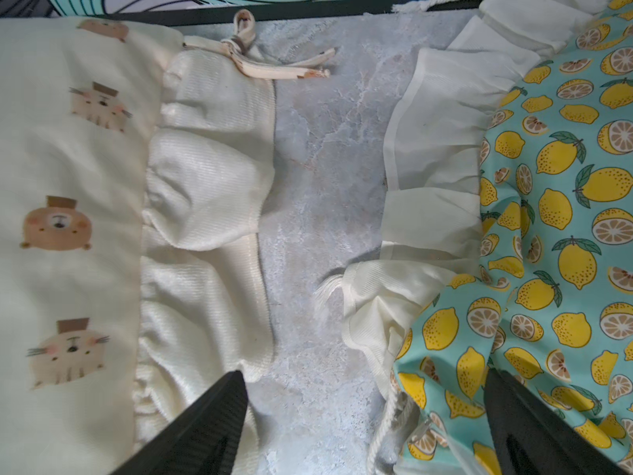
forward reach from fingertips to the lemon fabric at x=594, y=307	2.5 in
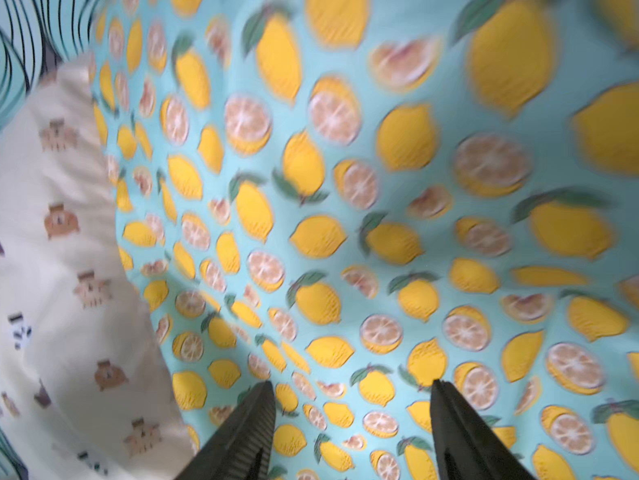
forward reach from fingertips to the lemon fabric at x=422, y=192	1.8 in
